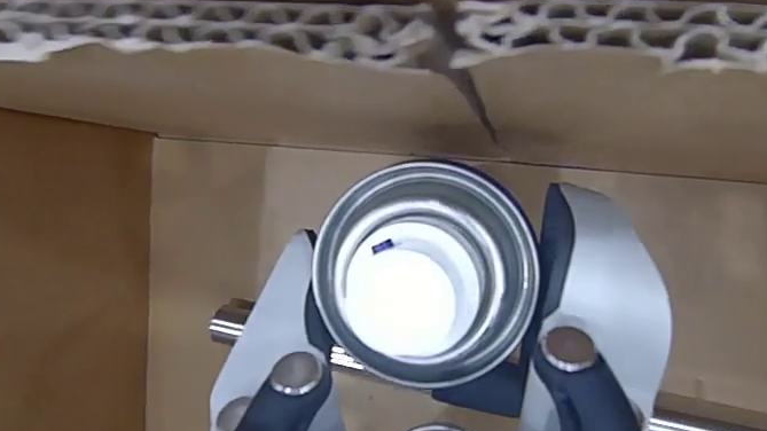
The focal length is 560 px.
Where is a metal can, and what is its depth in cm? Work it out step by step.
Pixel: (428, 255)
Endpoints: (425, 161), (425, 388)
Size in the image = 388 - 161 = 227 px
Actual size ≈ 4.2 cm
Depth = focal length · actual size / size in the image = 560 · 4.2 / 227 = 10.4 cm
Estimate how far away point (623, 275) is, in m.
0.099
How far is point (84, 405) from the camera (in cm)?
19.6
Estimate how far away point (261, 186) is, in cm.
22.2
